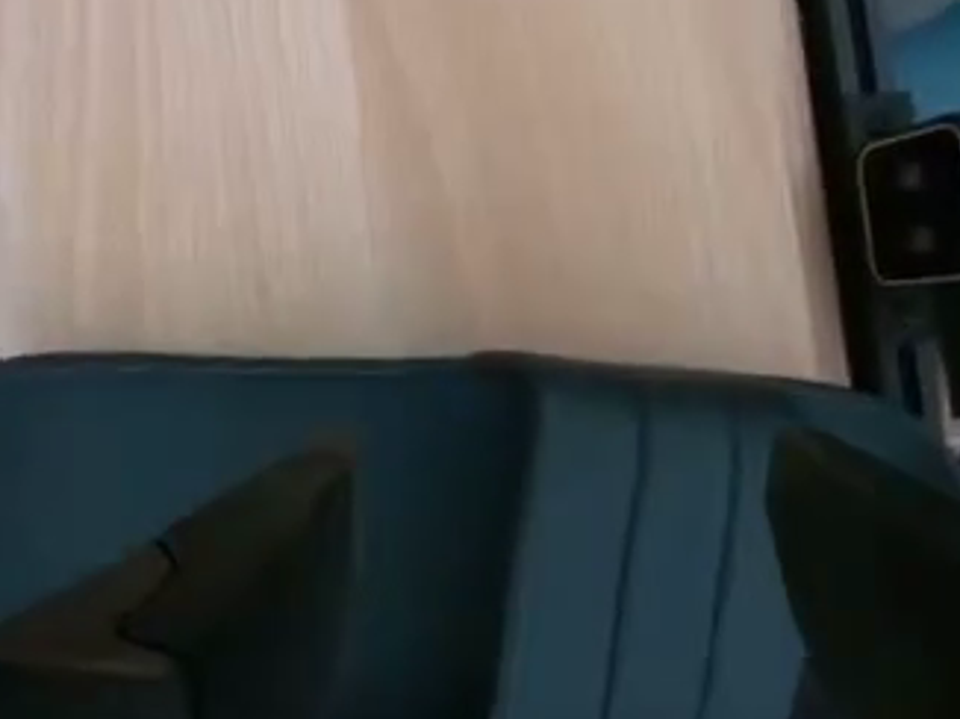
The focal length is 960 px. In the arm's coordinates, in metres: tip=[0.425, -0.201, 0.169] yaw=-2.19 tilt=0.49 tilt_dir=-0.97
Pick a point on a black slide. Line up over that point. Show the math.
Black slide: at (481, 543)
Going straight down, the gripper lands at: (435, 442)
Error right in the picture ≈ 0.009 m
Error up in the picture ≈ -0.019 m
Picture right, in the arm's axes = (cos(yaw), sin(yaw)) = (cos(-2.19), sin(-2.19)) = (-0.580, -0.814)
Picture up, in the arm's axes = (-sin(yaw), cos(yaw)) = (0.814, -0.580)
Move = error right × picture right + error up × picture up = 0.009 × (-0.580, -0.814) + (-0.019) × (0.814, -0.580) = (-0.021, 0.004) m
Goal = tip + move = (0.425, -0.201) + (-0.021, 0.004) = (0.404, -0.197) m
Distance to move = √((-0.021)² + 0.004²) = 0.021 m
Lined up before the move (within 0.02 m)? 0.021 ≥ 0.02, so no
